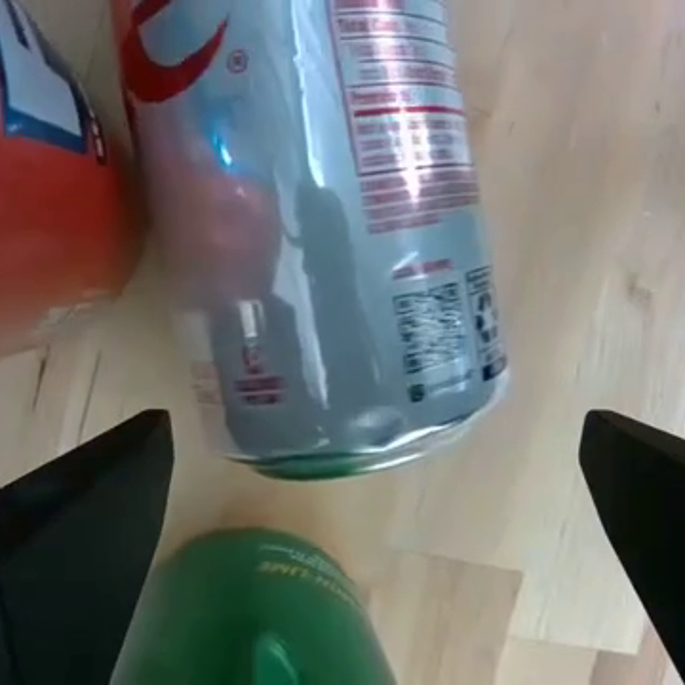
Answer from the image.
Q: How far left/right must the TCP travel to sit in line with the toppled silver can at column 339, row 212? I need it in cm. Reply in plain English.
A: 1.0 cm left, approximately.
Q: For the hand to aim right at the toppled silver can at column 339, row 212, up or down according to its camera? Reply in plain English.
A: Looks like up.
